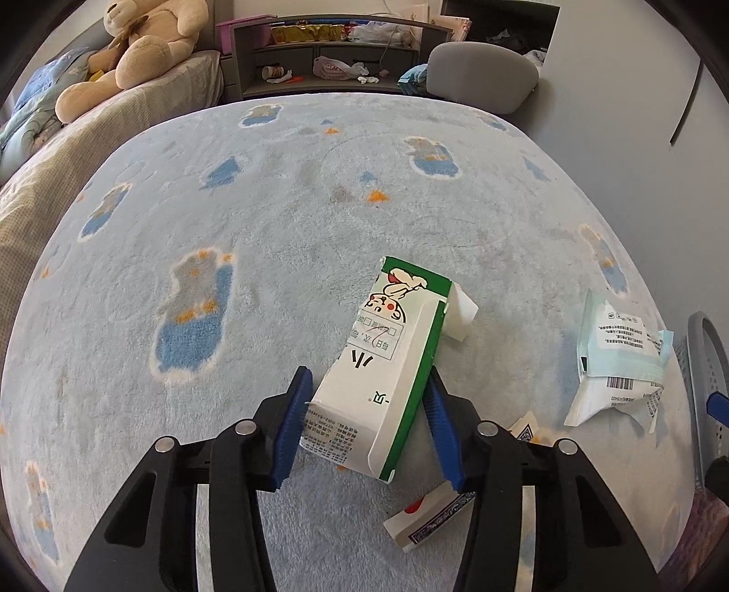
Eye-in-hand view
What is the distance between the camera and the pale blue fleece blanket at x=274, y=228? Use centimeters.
17.2 cm.
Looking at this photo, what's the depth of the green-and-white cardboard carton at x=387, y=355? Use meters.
0.109 m.
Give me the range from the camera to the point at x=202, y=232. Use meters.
0.167 m.
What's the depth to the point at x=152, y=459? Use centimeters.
5.5 cm.
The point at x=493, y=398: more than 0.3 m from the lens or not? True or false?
False.
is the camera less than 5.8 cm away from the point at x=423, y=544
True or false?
False.
